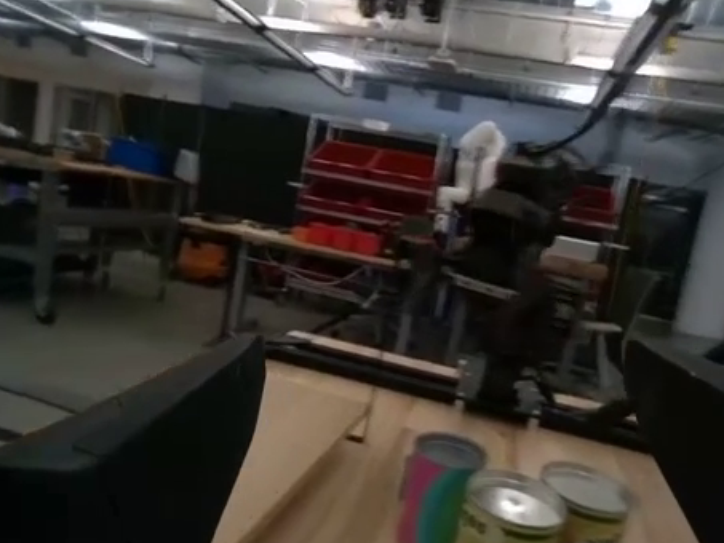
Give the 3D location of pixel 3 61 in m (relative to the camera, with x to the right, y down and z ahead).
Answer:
(-3.067, -1.811, 4.725)

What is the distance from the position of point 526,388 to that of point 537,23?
3751 millimetres

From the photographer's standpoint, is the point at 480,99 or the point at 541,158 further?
the point at 480,99

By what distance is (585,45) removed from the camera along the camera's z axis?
371.1 centimetres

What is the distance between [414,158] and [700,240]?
289.2 cm

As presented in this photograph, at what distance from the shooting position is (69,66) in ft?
15.640

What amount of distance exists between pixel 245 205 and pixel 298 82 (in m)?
1.622

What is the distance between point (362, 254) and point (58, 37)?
363.4 centimetres

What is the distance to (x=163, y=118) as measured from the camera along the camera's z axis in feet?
14.033

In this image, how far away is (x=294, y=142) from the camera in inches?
153.74

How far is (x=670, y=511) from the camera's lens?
543mm

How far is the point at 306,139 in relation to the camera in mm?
3884

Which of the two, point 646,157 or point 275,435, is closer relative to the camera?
point 275,435

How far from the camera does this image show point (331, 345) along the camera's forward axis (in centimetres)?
90.5

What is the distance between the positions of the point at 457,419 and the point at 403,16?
12.688 ft

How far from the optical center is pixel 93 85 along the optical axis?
15.768 ft

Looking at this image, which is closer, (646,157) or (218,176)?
(218,176)

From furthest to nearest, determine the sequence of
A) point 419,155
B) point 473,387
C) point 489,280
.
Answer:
point 419,155, point 473,387, point 489,280

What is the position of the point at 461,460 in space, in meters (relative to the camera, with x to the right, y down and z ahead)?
(0.082, 0.156, 0.419)

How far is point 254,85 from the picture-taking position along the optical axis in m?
4.983

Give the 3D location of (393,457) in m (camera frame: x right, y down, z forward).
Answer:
(0.037, 0.210, 0.582)

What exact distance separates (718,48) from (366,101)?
2879 millimetres

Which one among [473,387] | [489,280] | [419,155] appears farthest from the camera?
[419,155]
